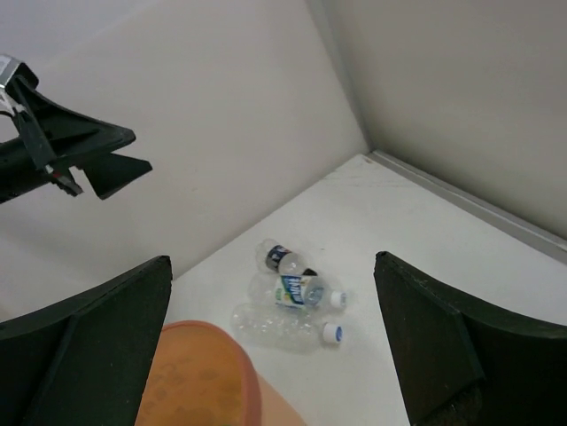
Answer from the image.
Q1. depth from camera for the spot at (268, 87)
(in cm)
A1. Its depth is about 83.5 cm.

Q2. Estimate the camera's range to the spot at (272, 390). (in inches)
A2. About 17.4 in.

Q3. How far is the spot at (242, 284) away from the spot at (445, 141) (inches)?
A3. Around 20.8 in.

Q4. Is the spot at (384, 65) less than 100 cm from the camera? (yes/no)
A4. Yes

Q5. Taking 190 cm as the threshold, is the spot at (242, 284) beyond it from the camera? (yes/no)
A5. No

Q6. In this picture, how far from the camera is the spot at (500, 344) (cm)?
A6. Approximately 6.2 cm.

